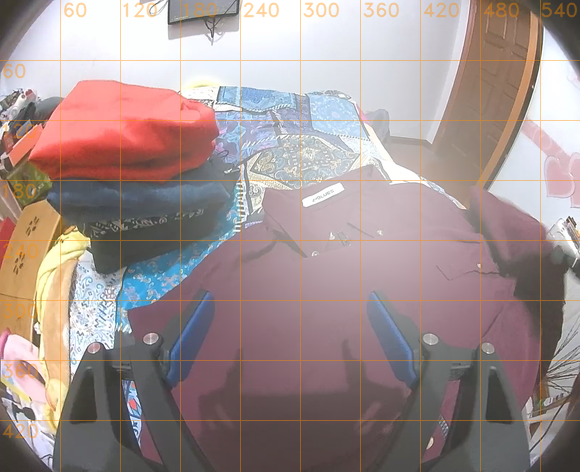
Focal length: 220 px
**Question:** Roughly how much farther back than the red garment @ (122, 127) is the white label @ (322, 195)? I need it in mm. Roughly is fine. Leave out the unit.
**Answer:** 163

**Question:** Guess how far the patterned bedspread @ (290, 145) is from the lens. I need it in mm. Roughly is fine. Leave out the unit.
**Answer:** 390

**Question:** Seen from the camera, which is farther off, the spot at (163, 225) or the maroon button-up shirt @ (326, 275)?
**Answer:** spot at (163, 225)

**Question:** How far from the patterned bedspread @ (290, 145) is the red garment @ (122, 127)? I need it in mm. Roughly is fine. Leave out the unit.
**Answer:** 293

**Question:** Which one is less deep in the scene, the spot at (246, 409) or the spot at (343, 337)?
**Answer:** spot at (246, 409)

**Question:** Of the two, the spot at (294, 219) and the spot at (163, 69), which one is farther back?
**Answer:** spot at (163, 69)

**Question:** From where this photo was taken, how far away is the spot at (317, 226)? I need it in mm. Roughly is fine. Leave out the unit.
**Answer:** 271

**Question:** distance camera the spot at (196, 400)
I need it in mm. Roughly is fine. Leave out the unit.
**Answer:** 142

